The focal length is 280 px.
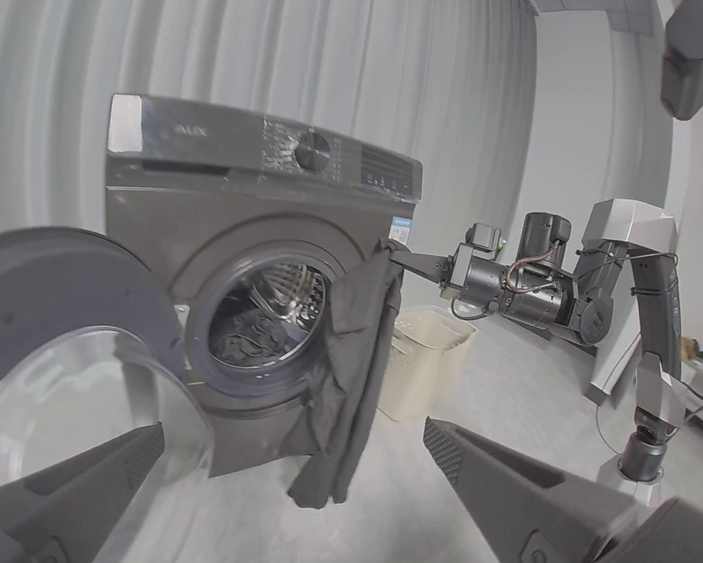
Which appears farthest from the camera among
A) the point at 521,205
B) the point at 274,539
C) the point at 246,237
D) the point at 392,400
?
the point at 521,205

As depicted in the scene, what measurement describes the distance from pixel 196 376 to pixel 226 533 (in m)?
0.42

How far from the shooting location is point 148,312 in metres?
0.26

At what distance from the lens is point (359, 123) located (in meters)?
1.14

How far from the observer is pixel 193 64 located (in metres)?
0.60

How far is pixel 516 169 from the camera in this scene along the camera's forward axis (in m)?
2.18

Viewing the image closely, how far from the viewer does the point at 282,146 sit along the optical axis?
389 mm

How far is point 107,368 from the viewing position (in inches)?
7.53

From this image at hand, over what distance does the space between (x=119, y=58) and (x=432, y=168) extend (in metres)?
1.46

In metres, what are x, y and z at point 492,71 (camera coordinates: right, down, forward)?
(1.018, -1.386, 1.560)

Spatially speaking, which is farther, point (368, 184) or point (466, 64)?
point (466, 64)

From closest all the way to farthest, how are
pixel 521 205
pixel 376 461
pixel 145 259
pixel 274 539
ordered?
pixel 145 259 → pixel 274 539 → pixel 376 461 → pixel 521 205

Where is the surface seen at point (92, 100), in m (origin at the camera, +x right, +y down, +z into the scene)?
(-0.705, -0.543, 0.483)

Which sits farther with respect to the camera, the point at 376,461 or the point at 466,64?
the point at 466,64

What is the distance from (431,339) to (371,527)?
0.83m

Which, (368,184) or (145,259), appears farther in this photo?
(368,184)

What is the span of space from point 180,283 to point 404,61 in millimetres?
1357

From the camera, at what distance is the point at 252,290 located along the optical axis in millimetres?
787

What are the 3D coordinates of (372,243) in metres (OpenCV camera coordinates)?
(0.045, -0.081, 0.588)

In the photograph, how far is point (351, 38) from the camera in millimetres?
913

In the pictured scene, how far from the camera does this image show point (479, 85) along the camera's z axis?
150.8 centimetres

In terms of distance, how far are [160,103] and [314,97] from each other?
0.80m

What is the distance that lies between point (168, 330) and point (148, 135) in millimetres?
264
